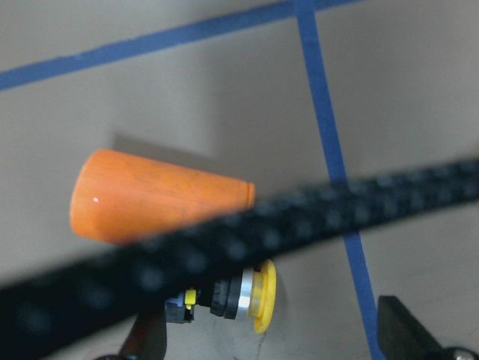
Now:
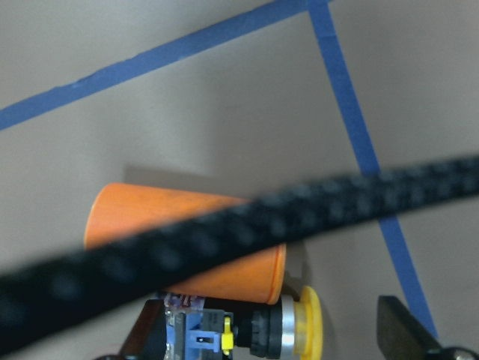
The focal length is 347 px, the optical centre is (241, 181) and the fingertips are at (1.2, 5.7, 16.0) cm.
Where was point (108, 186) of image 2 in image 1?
[99, 151]
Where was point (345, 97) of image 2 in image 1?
[320, 97]
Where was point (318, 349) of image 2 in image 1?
[269, 311]
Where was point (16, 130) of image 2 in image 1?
[17, 91]
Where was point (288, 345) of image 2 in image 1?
[244, 307]
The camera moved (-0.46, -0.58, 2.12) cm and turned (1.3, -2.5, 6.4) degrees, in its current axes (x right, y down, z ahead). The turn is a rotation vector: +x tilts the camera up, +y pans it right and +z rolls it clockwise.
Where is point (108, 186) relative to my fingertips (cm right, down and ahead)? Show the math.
Same point in image 1: (99, 151)
Lens distortion: small
Without the rotation = (99, 151) rotated by (-1.3, 2.5, -6.4) degrees = (115, 174)
Shift in y = 174 - 186 = -12 px
Pixels from centre = 174 - 181 = -7 px
Depth = (focal length * move down - pixels from centre * move ahead) / shift = (347 * (-0.58) - (-7) * 2.12) / (-12) = (-201.26 - (-14.84)) / (-12) = -186.42 / (-12) = 15.5 cm
Right of the camera = (x - centre x) * depth / focal length = (108 - 241) * 15.5 / 347 = -5.9 cm
Down from the camera = (y - centre y) * depth / focal length = (186 - 181) * 15.5 / 347 = 0.2 cm
From the fingertips = (right, down, depth) - fingertips = (-5.9, 0.2, 15.5) - (1.2, 5.7, 16.0) = (-7.1, -5.5, -0.5) cm
Between the fingers? no
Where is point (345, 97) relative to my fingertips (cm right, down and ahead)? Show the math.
Same point in image 1: (320, 97)
Lens distortion: small
Without the rotation = (320, 97) rotated by (-1.3, 2.5, -6.4) degrees = (326, 95)
Shift in x = 326 - 345 = -19 px
Pixels from centre = 326 - 241 = 85 px
Depth = (focal length * move right - pixels from centre * move ahead) / shift = (347 * (-0.46) - 85 * 2.12) / (-19) = (-159.62 - 180.2) / (-19) = -339.82 / (-19) = 17.9 cm
Right of the camera = (x - centre x) * depth / focal length = (345 - 241) * 17.9 / 347 = 5.4 cm
Down from the camera = (y - centre y) * depth / focal length = (97 - 181) * 17.9 / 347 = -4.3 cm
From the fingertips = (right, down, depth) - fingertips = (5.4, -4.3, 17.9) - (1.2, 5.7, 16.0) = (4.2, -10.0, 1.9) cm
Between the fingers? no
